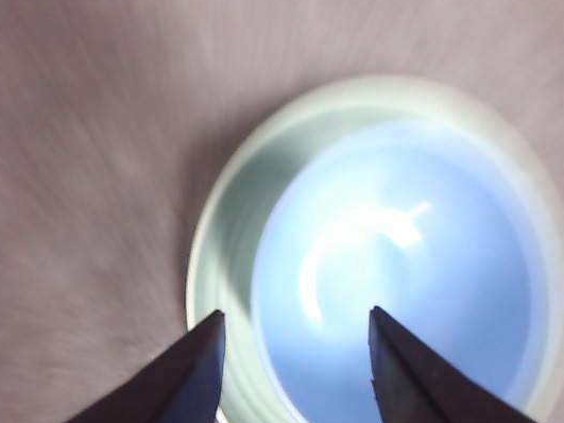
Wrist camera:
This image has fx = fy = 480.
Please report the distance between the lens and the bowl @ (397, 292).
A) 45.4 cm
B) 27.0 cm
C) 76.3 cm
B) 27.0 cm
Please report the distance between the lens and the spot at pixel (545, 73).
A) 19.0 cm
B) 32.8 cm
B) 32.8 cm
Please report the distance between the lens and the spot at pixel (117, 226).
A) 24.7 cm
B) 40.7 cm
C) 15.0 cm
A) 24.7 cm
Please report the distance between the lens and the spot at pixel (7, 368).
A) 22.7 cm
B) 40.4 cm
A) 22.7 cm
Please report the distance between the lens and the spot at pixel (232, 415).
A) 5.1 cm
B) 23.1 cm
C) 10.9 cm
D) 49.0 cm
B) 23.1 cm
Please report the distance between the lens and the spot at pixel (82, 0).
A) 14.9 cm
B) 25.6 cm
B) 25.6 cm
